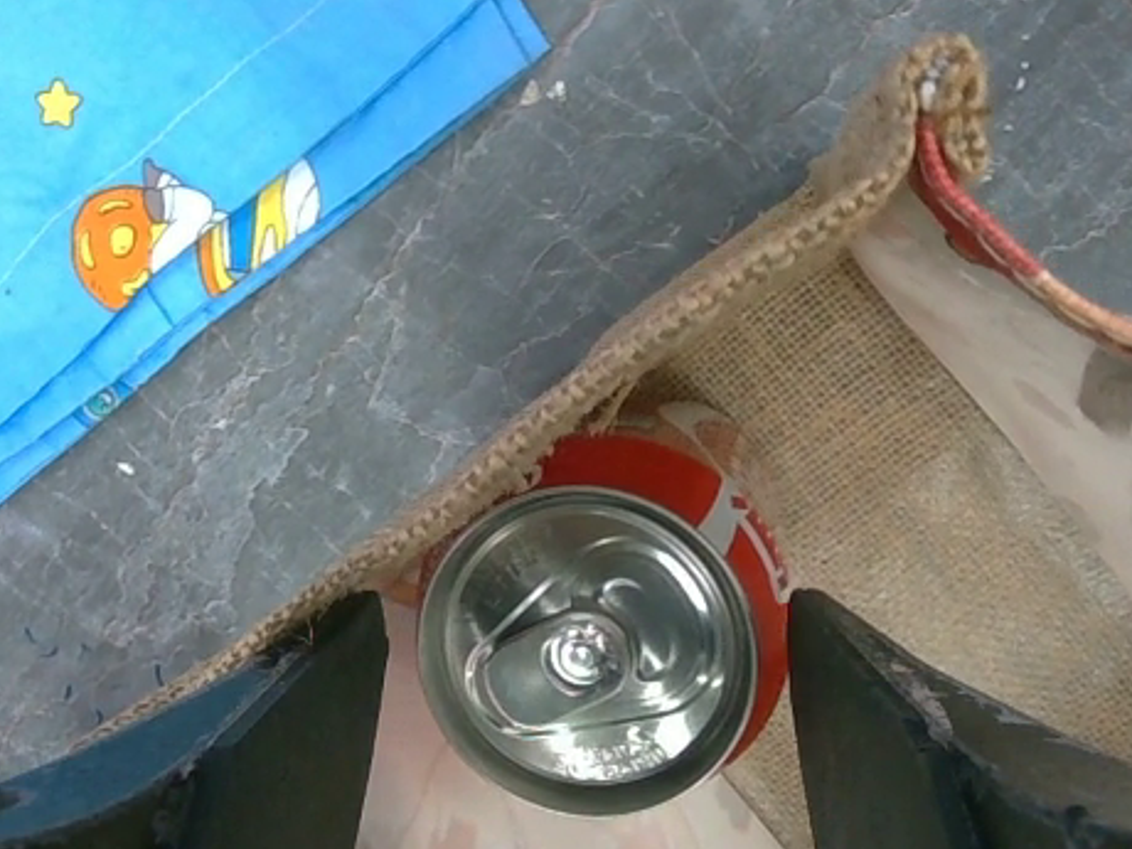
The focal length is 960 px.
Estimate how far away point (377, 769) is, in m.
0.16
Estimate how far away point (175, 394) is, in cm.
28.1
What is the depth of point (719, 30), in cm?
23.8
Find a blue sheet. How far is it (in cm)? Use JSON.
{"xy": [107, 104], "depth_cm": 25.8}
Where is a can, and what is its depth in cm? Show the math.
Position in the image: (599, 633)
Endpoints: (424, 683), (781, 562)
Size in the image = √((781 − 424)² + (683 − 562)²) = 377 px
True size ≈ 5.8 cm
Distance from the camera = focal length × true size ÷ size in the image = 960 × 5.8 ÷ 377 = 14.8 cm
